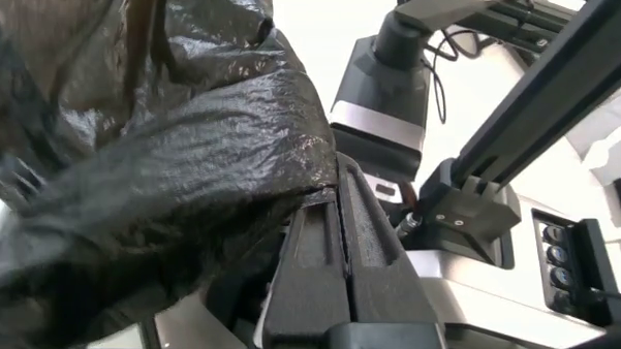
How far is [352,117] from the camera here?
487mm

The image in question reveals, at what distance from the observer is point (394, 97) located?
52.6 cm

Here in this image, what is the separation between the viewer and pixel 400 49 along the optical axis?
0.545 m

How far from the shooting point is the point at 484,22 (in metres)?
0.490

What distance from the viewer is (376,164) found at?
476 millimetres

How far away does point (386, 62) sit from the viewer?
569 mm
